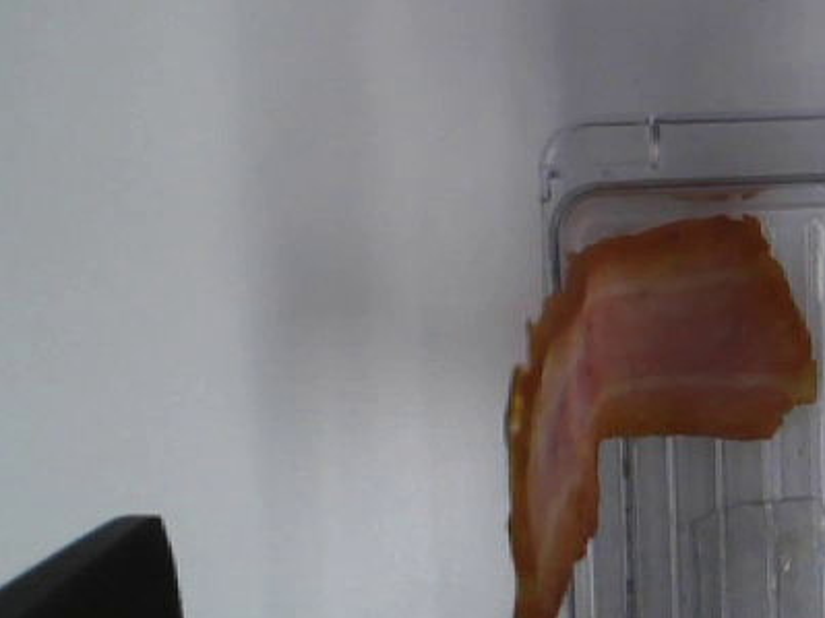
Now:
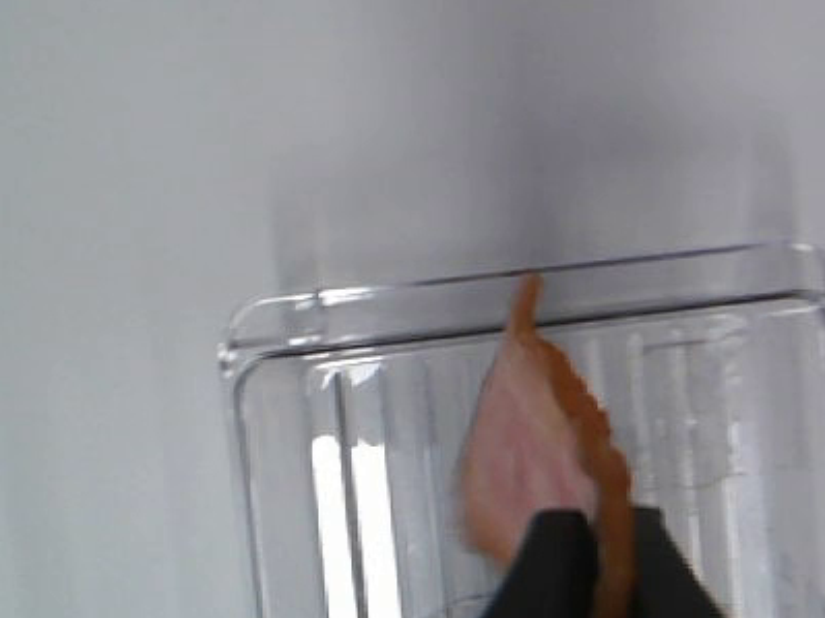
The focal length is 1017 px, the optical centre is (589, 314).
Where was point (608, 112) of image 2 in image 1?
out of view
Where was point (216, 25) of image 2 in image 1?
out of view
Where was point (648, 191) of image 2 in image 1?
out of view
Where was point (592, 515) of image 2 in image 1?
on the gripper
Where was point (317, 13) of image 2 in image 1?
out of view
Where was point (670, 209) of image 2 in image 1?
out of view
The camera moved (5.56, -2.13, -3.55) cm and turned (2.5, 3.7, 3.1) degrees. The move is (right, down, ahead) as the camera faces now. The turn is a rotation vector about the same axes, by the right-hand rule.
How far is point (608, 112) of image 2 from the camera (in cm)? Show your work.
Same point in image 1: out of view, so can't triangulate
Depth ≈ 26.6 cm
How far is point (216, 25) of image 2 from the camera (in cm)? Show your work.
Same point in image 1: out of view, so can't triangulate
Depth ≈ 25.2 cm
